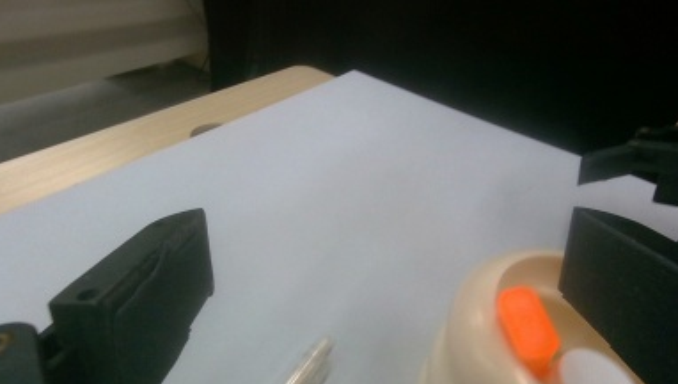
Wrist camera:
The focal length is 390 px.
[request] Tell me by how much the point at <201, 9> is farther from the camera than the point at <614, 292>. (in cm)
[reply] 150.8
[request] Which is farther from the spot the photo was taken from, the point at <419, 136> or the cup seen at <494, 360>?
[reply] point at <419, 136>
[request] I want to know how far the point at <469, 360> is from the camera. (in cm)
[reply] 13.7
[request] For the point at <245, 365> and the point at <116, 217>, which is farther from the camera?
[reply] point at <116, 217>
